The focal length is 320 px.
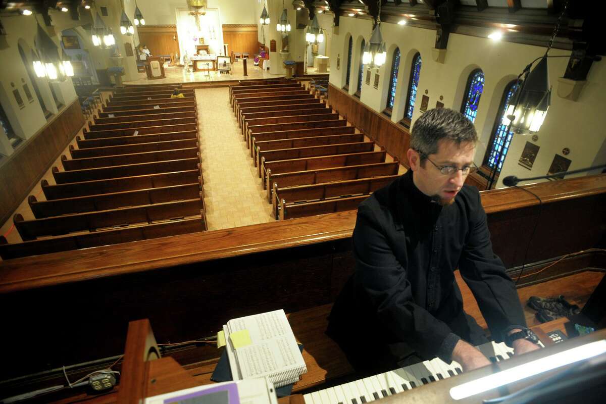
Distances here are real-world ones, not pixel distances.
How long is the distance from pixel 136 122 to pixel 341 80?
7.96m

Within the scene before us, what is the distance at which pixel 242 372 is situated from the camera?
55.8 inches

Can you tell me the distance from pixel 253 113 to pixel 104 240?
21.9ft

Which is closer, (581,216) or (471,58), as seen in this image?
(581,216)

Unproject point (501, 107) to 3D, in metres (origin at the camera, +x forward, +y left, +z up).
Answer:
(6.21, -3.86, 1.83)

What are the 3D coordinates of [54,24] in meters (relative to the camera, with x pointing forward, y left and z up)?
(9.93, 7.73, 5.52)

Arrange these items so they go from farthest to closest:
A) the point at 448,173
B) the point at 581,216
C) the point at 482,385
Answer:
the point at 581,216
the point at 448,173
the point at 482,385

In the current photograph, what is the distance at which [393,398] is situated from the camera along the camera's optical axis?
0.84 m

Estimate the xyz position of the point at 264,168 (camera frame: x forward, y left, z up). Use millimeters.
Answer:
(6672, 807, 691)

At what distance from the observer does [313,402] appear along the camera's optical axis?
125 cm

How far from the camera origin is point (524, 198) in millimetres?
2293

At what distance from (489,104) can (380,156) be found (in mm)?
2270

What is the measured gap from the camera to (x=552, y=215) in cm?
247

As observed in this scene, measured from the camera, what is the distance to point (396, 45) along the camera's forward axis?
9109 mm

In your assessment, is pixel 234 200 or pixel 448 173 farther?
pixel 234 200

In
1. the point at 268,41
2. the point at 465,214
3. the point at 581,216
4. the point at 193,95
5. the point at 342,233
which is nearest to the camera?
the point at 465,214

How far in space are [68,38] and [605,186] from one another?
17949 millimetres

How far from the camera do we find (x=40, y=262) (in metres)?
1.64

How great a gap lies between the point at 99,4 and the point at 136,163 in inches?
449

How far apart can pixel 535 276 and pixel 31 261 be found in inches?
138

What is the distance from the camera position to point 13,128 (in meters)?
7.14

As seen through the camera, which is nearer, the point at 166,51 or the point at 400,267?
the point at 400,267

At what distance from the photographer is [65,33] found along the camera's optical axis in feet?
45.3
